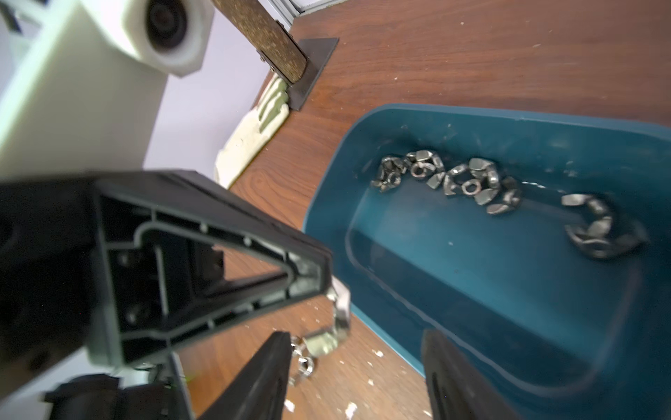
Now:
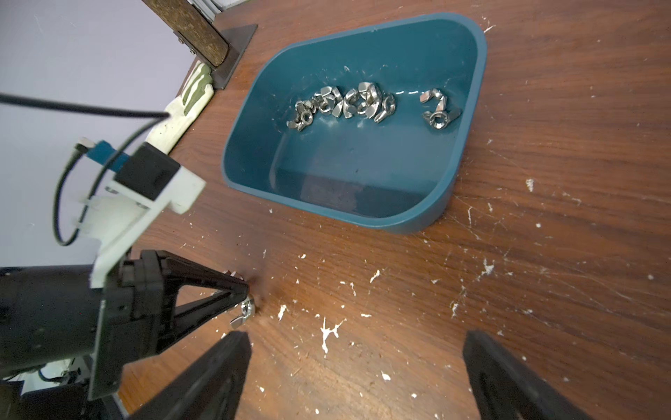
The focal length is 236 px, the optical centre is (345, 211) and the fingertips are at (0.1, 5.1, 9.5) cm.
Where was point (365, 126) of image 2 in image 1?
[472, 214]
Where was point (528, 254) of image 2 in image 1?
out of view
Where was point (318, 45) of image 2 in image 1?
[428, 111]
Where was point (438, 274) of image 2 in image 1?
out of view
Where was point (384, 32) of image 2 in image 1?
[536, 124]
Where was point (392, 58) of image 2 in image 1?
[535, 148]
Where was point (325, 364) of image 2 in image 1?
out of view
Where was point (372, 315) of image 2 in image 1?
out of view
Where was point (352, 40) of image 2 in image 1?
[480, 116]
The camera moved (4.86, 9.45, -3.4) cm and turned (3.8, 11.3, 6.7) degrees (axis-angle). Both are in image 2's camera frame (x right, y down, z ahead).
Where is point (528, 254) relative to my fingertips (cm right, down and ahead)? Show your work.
In image 1: out of view, so can't triangulate
Estimated depth ~ 16.5 cm
Right of the camera ~ 12.8 cm
Down from the camera ~ 2.8 cm
From the fingertips = (right, down, depth) - fingertips = (12.8, 2.8, 16.5) - (0.1, 5.1, 9.5) = (12.7, -2.3, 7.0) cm
Is that point where the fingertips would close? no
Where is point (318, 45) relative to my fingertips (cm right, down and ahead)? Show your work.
In image 1: (428, 111)
Lens distortion: small
Corrected for the turn = (428, 111) rotated by (-3.8, -11.3, -6.7) degrees = (367, 127)
Parallax in y = 127 - 45 = 82 px
Pixels from centre = 127 - 211 = -84 px
Depth = (focal length * move down - pixels from centre * move ahead) / parallax = (236 * 9.45 - (-84) * (-3.4)) / 82 = (2230.2 - 285.6) / 82 = 1944.6 / 82 = 23.7 cm
Right of the camera ~ -2.8 cm
Down from the camera ~ -15.6 cm
From the fingertips = (right, down, depth) - fingertips = (-2.8, -15.6, 23.7) - (0.1, 5.1, 9.5) = (-2.9, -20.7, 14.2) cm
Is that point where the fingertips would close? no
